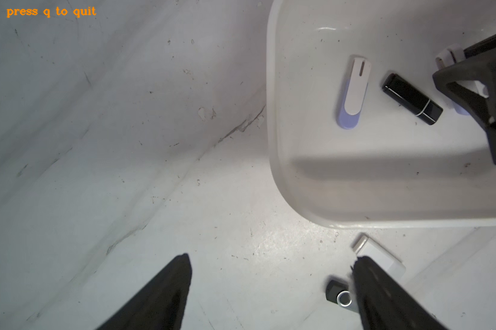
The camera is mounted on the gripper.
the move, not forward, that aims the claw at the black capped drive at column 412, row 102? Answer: 12.3 cm right; 4.4 cm up
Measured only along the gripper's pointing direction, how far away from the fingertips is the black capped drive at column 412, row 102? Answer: 11.8 cm
